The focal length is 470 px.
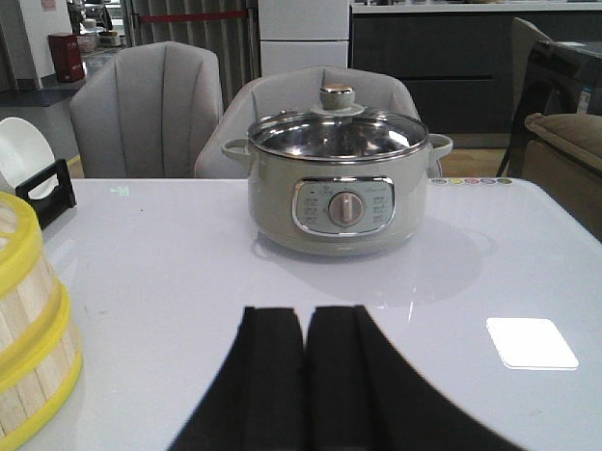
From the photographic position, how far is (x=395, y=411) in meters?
0.080

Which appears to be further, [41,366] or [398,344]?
[398,344]

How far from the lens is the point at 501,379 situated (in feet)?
1.382

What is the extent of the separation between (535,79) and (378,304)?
6.324 feet

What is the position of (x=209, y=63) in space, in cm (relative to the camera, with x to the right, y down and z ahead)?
(-26.9, -48.0, 139.5)

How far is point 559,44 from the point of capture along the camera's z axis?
1901mm

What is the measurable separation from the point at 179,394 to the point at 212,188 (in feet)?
1.515

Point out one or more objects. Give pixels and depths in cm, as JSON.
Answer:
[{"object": "pot", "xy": [337, 186], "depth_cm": 53.5}]

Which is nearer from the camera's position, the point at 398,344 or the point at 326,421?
the point at 326,421

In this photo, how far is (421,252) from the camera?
2.059 ft

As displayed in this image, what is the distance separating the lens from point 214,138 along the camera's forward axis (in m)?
0.952

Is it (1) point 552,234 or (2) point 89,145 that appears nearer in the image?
(1) point 552,234

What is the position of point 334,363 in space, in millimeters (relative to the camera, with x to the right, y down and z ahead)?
(7, 28, 98)

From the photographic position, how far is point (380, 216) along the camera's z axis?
0.555 meters

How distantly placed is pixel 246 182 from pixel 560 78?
156.0 cm

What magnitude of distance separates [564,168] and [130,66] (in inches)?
52.59

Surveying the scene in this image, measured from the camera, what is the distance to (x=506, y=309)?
516mm

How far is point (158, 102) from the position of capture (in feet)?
4.876
